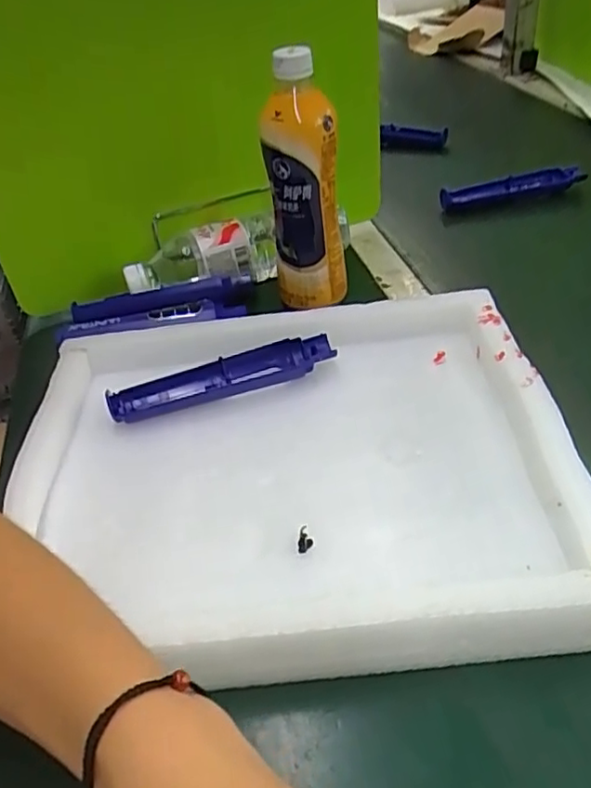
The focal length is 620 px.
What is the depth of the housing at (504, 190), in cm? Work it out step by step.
Edges: (439, 202), (587, 174)
Actual size ≈ 17.8 cm
Apparent size = √((587 - 439)² + (202 - 174)²) = 151 px
Distance from the camera = focal length · actual size / apparent size = 620 · 17.8 / 151 = 73.1 cm
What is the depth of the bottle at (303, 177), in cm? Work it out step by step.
Edges: (291, 45), (311, 308)
Actual size ≈ 22.6 cm
Apparent size = √((311 - 291)² + (308 - 45)²) = 264 px
Distance from the camera = focal length · actual size / apparent size = 620 · 22.6 / 264 = 53.1 cm
